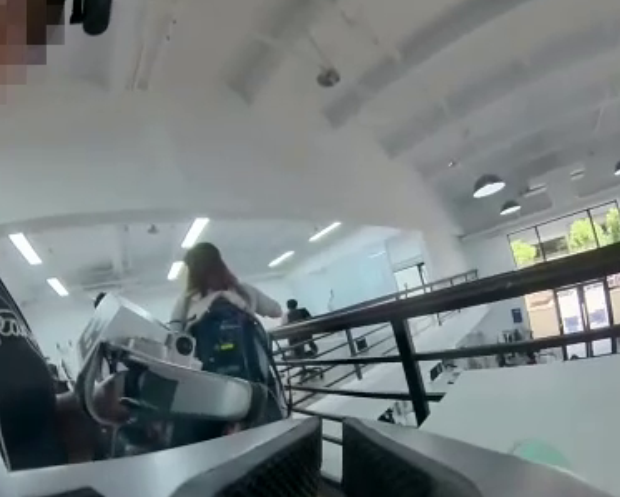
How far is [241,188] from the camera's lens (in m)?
2.810

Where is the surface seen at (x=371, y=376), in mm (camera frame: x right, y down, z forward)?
(792, 1652, 2906)

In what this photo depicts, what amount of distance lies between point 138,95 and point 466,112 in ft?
15.400

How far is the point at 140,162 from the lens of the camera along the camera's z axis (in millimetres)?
2123

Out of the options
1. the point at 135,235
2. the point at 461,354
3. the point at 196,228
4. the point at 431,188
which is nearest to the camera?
the point at 461,354

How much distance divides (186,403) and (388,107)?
4.497m

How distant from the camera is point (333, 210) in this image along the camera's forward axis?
3709mm

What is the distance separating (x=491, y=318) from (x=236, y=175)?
300.31 inches

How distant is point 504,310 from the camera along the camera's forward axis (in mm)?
6011

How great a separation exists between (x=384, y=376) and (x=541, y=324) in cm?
598.7

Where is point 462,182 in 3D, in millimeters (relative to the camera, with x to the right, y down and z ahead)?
(3830, -1829, 5791)

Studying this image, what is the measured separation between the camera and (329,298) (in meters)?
6.778

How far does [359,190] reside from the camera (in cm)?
416.8

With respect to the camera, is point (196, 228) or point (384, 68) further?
point (196, 228)

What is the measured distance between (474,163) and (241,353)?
6.304 m

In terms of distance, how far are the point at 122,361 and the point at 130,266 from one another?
7440 mm

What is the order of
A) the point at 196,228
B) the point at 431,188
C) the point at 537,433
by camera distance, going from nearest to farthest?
the point at 537,433
the point at 196,228
the point at 431,188

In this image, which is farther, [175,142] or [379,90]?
[379,90]

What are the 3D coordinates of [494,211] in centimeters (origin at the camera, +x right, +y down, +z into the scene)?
(505.0, -120.7, 600.8)

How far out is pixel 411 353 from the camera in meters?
0.947

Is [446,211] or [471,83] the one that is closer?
[471,83]

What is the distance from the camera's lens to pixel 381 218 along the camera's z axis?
4480mm

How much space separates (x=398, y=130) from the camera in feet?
14.075
